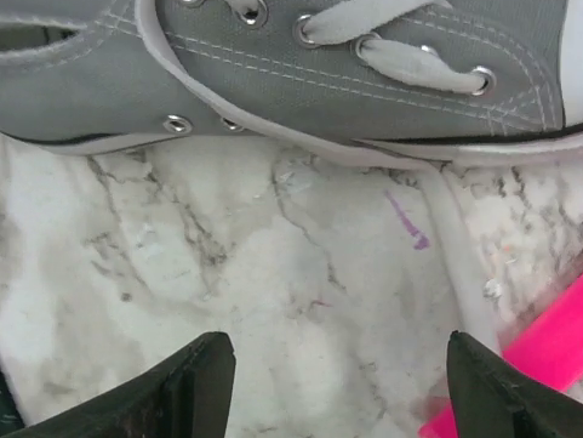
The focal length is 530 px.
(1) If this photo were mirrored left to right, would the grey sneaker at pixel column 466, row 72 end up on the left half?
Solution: yes
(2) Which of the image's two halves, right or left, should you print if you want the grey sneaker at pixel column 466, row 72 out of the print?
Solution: left
